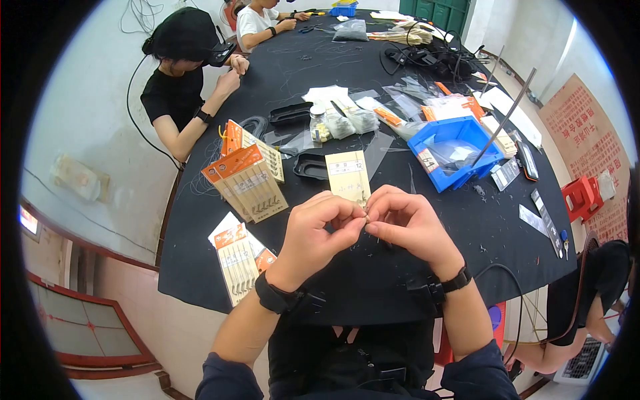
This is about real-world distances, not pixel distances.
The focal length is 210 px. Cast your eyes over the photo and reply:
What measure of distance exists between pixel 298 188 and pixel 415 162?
0.243 metres

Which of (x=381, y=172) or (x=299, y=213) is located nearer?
(x=299, y=213)

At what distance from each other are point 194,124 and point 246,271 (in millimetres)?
421

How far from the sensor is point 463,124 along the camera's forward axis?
35.6 centimetres

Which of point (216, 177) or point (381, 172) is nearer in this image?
point (216, 177)

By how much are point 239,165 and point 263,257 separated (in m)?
0.161

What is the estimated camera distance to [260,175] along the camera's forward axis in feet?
0.995

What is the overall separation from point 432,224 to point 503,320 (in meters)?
0.700

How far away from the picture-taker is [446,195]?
0.362 metres

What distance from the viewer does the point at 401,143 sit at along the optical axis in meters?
0.415

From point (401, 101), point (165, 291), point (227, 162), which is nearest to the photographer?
point (227, 162)

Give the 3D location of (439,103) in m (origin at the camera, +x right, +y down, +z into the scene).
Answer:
(0.303, -0.312, 0.463)

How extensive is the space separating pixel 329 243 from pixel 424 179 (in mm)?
260

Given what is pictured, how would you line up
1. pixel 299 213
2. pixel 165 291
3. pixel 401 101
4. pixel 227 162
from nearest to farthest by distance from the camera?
1. pixel 299 213
2. pixel 227 162
3. pixel 165 291
4. pixel 401 101

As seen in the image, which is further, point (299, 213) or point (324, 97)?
point (324, 97)

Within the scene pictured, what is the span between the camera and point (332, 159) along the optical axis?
350mm

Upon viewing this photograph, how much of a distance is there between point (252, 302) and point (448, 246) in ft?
0.883

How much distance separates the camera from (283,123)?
0.449 m

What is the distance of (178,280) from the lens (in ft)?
1.032

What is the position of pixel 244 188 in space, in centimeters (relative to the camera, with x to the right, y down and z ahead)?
(-13.9, -3.9, 30.5)

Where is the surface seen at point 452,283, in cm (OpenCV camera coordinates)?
(16.0, 9.4, 22.8)

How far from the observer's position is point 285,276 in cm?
23.2

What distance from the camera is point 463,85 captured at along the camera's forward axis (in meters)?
0.519
